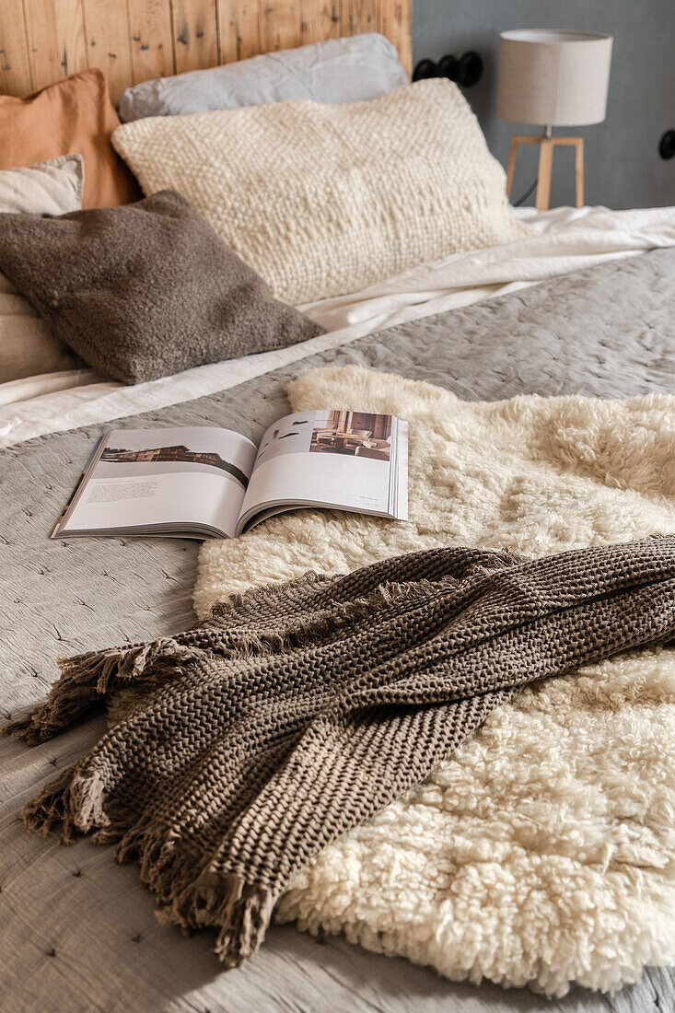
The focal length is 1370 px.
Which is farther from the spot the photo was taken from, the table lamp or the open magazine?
Of the table lamp and the open magazine, the camera is farther from the table lamp.
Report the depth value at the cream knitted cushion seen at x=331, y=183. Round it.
The range from the camera to the cream knitted cushion seen at x=331, y=183 is 8 feet.
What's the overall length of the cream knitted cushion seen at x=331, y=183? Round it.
Based on the photo, the length of the cream knitted cushion seen at x=331, y=183 is estimated at 2 feet.
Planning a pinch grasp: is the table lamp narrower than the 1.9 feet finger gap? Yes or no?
Yes.
